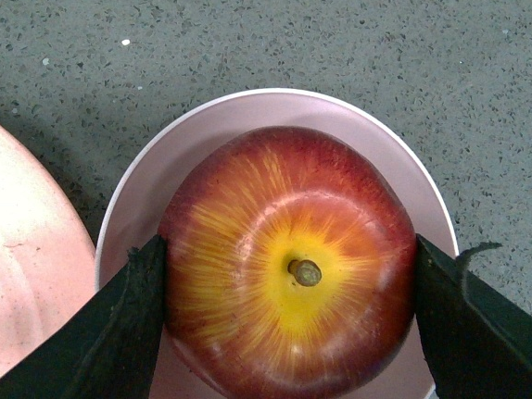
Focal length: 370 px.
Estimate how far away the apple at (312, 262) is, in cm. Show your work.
Real size ~ 6.2 cm
Opposite edges: (167, 262), (413, 262)
Size in the image = 413 - 167 = 246 px
Distance = focal length * real size / size in the image = 370 * 6.2 / 246 = 9.3 cm
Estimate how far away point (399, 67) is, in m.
0.198
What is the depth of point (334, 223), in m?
0.089
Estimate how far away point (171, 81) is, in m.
0.170
